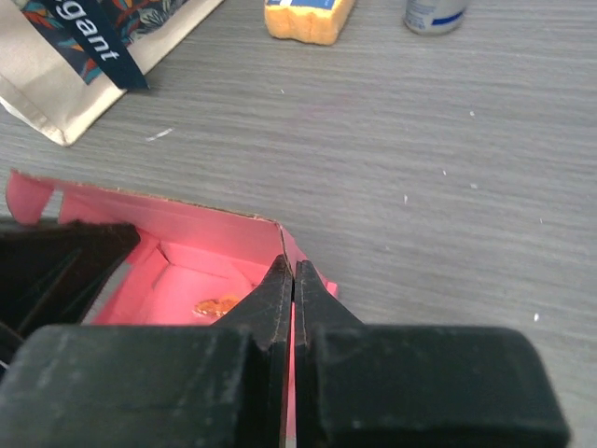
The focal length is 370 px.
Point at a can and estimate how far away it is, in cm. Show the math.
Pixel: (425, 16)
Opposite edges: (404, 17), (463, 17)
Span in pixels = 463 - 404 = 59 px
Physical span ≈ 4.8 cm
Distance from the camera = focal length · physical span / span in pixels = 370 · 4.8 / 59 = 30.1 cm
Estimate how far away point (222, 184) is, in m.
0.282
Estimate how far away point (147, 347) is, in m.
0.033
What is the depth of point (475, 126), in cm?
26.8
